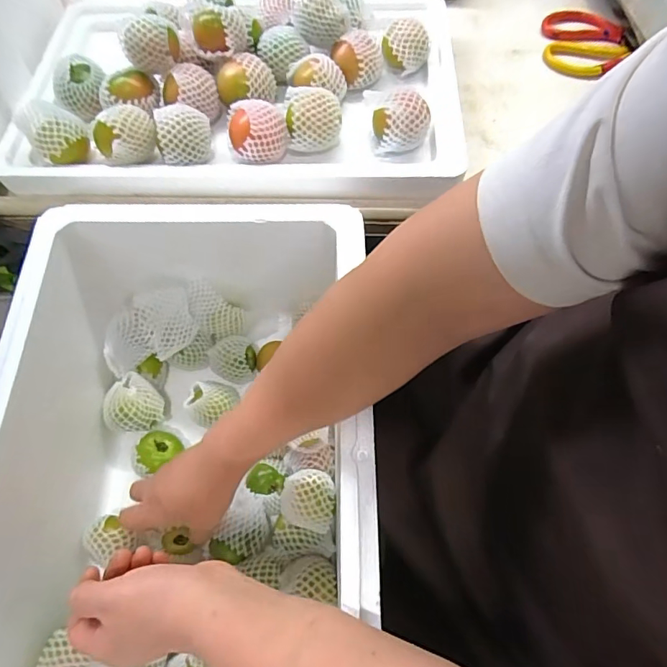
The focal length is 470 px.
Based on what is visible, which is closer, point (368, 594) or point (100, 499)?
point (368, 594)

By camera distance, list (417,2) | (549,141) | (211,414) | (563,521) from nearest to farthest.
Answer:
(549,141) < (563,521) < (211,414) < (417,2)

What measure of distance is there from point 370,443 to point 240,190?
29.1 centimetres

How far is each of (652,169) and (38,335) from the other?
53.1 centimetres

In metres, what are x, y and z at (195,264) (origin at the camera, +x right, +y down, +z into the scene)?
(-0.152, -0.076, 0.513)

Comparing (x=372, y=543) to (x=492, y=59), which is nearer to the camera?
(x=372, y=543)

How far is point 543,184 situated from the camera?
21.9cm

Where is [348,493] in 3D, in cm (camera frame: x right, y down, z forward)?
(1.2, 12.1, 35.4)

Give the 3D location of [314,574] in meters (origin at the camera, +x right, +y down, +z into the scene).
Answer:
(-0.018, 0.233, 0.450)

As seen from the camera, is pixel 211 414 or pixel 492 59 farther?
pixel 492 59

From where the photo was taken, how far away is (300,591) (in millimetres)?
434

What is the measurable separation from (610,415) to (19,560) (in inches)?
20.72

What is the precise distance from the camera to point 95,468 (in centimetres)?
52.3

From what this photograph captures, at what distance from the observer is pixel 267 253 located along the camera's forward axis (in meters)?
0.496

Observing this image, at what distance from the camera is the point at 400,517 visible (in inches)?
20.82

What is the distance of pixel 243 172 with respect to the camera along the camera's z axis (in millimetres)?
479

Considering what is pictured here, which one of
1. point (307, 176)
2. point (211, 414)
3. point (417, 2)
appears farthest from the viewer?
point (417, 2)

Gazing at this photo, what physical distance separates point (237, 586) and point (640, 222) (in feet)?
1.025

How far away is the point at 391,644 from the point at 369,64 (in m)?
0.541

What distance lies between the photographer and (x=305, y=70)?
50.2 cm

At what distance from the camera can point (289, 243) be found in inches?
18.88

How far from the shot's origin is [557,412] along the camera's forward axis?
30.1cm

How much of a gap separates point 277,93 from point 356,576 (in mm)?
497
